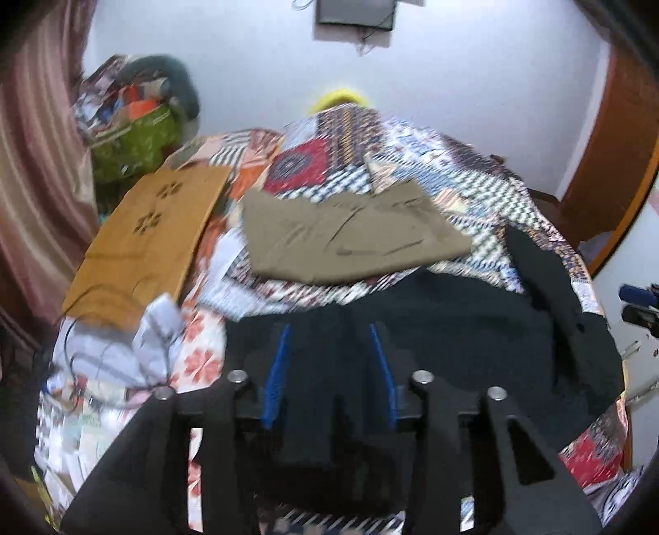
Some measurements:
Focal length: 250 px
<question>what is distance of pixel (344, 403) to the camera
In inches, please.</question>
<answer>7.6 inches</answer>
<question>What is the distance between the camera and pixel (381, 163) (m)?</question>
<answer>0.510 meters</answer>
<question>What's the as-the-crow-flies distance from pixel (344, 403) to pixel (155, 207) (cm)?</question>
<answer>60.0 centimeters</answer>
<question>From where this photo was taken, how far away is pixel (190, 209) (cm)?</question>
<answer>50.3 centimeters</answer>
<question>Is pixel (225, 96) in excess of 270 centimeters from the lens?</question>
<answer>no</answer>
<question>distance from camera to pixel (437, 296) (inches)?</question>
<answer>10.1 inches</answer>
